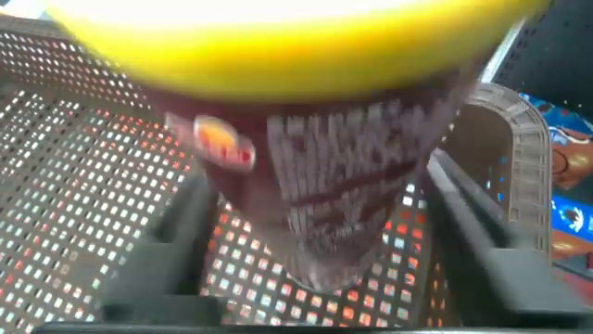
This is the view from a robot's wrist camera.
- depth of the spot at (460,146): 7.9 inches
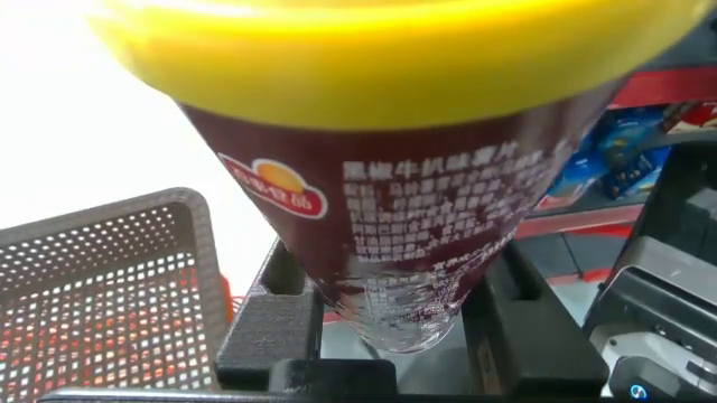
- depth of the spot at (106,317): 15.0 inches
